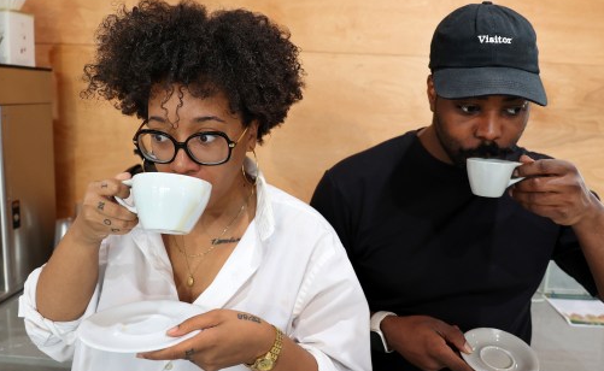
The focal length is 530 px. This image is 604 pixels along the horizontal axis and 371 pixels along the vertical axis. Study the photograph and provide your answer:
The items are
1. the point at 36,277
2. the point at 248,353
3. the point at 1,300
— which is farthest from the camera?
the point at 1,300

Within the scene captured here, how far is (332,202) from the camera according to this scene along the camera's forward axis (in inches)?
49.5

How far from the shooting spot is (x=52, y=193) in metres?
1.88

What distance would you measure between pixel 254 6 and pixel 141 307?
1.23 m

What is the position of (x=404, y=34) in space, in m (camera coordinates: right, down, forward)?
(0.35, -0.52, 1.80)

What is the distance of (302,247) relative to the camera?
1.03 m

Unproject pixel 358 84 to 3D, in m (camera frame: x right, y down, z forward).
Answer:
(0.20, -0.35, 1.84)

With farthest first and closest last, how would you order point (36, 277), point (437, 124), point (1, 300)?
point (1, 300), point (437, 124), point (36, 277)

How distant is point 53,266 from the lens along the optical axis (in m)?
0.93

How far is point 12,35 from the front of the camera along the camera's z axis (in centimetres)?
168

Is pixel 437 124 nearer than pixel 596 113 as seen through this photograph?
Yes

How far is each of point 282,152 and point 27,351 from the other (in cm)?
100

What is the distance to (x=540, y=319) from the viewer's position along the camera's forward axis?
5.59 ft

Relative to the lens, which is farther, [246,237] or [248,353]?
[246,237]

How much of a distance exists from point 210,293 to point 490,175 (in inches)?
22.2

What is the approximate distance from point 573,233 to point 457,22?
557 mm

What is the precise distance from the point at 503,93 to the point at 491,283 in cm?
45

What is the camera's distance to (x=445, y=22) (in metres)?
1.18

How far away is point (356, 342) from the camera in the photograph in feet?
3.22

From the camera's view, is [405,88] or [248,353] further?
[405,88]

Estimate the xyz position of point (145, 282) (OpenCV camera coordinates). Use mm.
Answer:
(-306, 190, 1039)

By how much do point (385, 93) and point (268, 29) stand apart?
86 centimetres

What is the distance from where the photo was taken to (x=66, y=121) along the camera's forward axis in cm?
194
